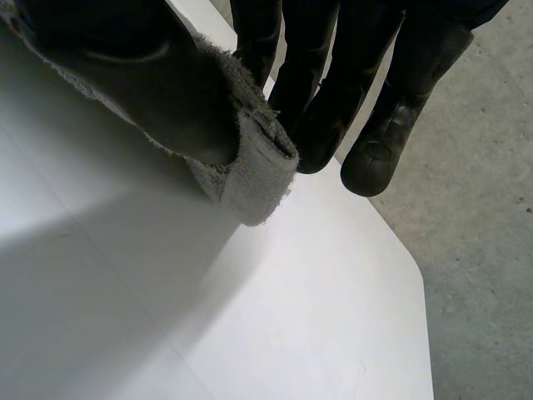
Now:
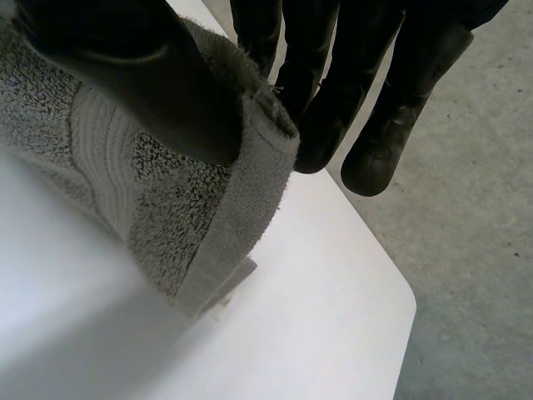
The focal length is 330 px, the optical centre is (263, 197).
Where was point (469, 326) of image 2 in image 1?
[476, 294]
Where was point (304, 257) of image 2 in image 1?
[316, 222]
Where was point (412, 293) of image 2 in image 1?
[415, 264]
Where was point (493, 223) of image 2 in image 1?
[504, 178]
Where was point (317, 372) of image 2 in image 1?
[362, 367]
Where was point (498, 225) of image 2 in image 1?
[509, 179]
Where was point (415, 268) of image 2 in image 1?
[418, 236]
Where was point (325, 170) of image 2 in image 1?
hidden
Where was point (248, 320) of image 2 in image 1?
[273, 305]
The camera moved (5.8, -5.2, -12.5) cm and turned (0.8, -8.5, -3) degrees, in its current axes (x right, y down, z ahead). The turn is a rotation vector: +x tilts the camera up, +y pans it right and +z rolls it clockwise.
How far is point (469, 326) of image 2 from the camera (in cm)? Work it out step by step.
In image 1: (476, 294)
Lens distortion: small
With the camera's turn undone = (476, 294) rotated by (-0.8, 8.5, 3) degrees = (548, 325)
Shift in x = 548 - 469 = 79 px
Pixels from centre = 548 - 263 = 285 px
Depth = (focal length × move right - pixels from centre × move ahead) / shift = (330 × 5.8 - 285 × (-12.5)) / 79 = (1914 - (-3562.5)) / 79 = 5476.5 / 79 = 69.3 cm
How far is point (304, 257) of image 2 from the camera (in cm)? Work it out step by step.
In image 1: (316, 222)
Lens distortion: small
With the camera's turn undone = (316, 222) rotated by (-0.8, 8.5, 3) degrees = (366, 232)
Shift in x = 366 - 304 = 62 px
Pixels from centre = 366 - 263 = 103 px
Depth = (focal length × move right - pixels from centre × move ahead) / shift = (330 × 5.8 - 103 × (-12.5)) / 62 = (1914 - (-1287.5)) / 62 = 3201.5 / 62 = 51.6 cm
